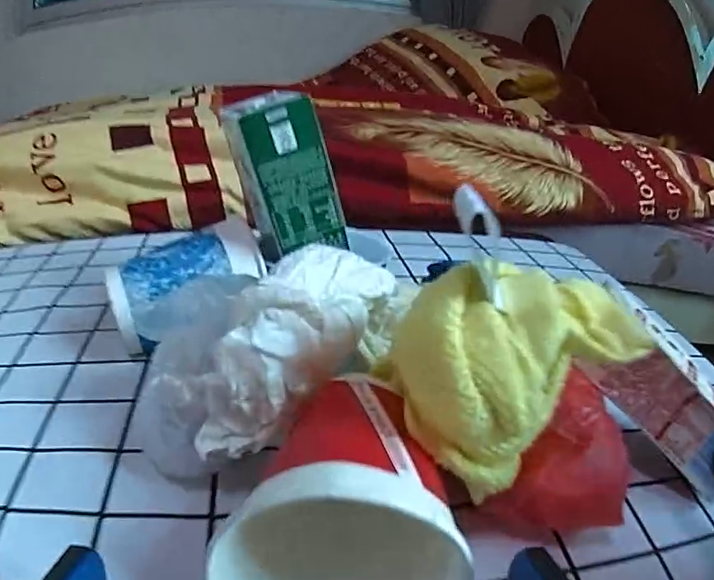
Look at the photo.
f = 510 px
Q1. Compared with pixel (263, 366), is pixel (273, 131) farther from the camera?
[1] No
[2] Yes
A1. 2

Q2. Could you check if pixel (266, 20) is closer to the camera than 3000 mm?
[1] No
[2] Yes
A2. 2

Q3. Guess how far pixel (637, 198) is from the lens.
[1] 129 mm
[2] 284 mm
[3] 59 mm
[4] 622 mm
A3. 4

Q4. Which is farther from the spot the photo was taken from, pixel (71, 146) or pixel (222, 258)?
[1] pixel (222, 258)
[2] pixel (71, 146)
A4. 2

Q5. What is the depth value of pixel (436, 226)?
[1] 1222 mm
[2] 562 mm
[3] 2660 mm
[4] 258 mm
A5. 2

